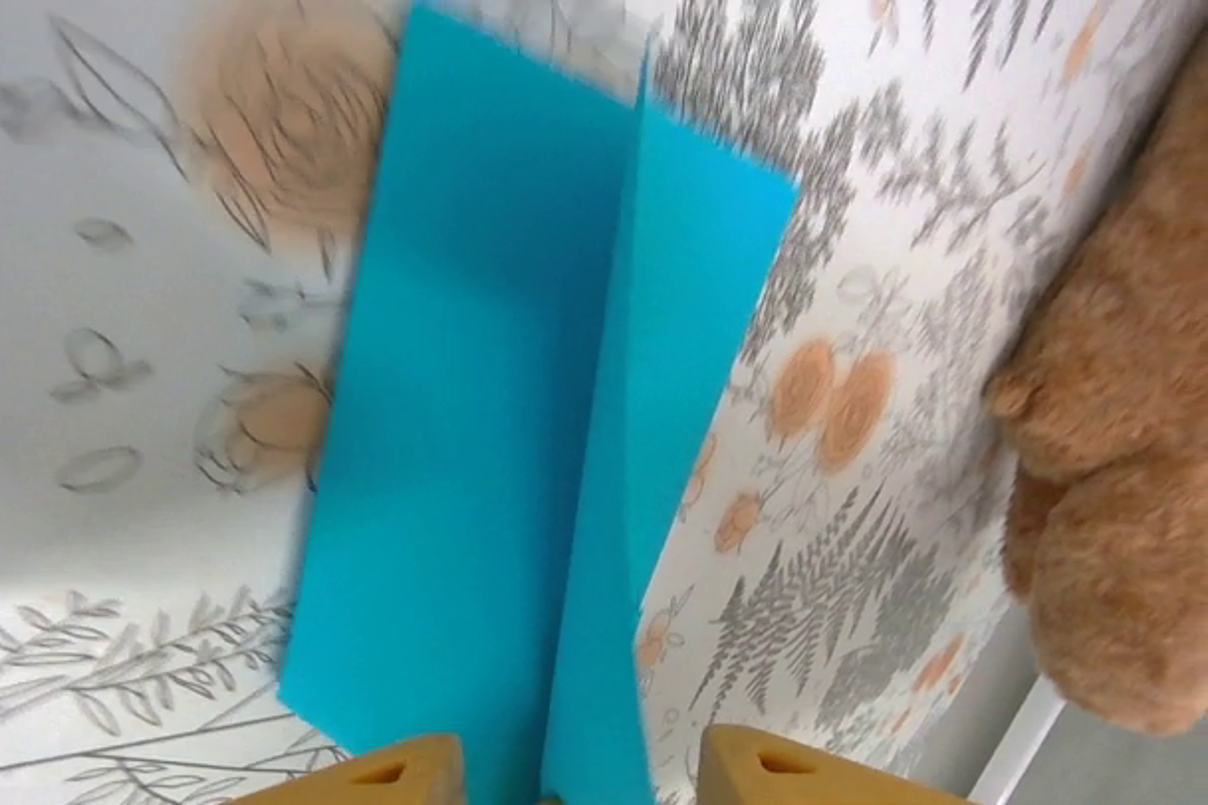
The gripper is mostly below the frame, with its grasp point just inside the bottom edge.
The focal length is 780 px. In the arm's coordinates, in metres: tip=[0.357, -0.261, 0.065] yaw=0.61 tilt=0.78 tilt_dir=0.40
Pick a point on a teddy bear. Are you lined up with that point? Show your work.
Teddy bear: at (1095, 397)
Spot straight below the gripper: (377, 588)
Error right in the image ≈ 0.273 m
Error up in the image ≈ -0.059 m (measured in the arm's xy plane; from this camera angle, the point appears above the landing spot)
Image right, in the arm's axes = (cos(yaw), sin(yaw)) = (cos(0.61), sin(0.61)) = (0.820, 0.573)
Image up, in the arm's axes = (-sin(yaw), cos(yaw)) = (-0.573, 0.820)
Move = error right * image right + error up * image up = 0.273 * (0.820, 0.573) + (-0.059) * (-0.573, 0.820) = (0.258, 0.108) m
New position = tip + move = (0.357, -0.261) + (0.258, 0.108) = (0.615, -0.153) m
Length of the move = sqrt(0.258^2 + 0.108^2) = 0.280 m
Lined up (within 0.02 m)? 0.280 >= 0.02, so no
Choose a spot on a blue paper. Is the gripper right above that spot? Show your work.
Blue paper: at (548, 318)
Spot straight below the gripper: (377, 588)
Error right in the image ≈ 0.028 m
Error up in the image ≈ 0.039 m
Image right, in the arm's axes = (cos(yaw), sin(yaw)) = (cos(0.61), sin(0.61)) = (0.820, 0.573)
Image up, in the arm's axes = (-sin(yaw), cos(yaw)) = (-0.573, 0.820)
Move = error right * image right + error up * image up = 0.028 * (0.820, 0.573) + 0.039 * (-0.573, 0.820) = (0.001, 0.048) m
New position = tip + move = (0.357, -0.261) + (0.001, 0.048) = (0.358, -0.213) m
Length of the move = sqrt(0.001^2 + 0.048^2) = 0.048 m
Lined up (within 0.02 m)? 0.048 >= 0.02, so no
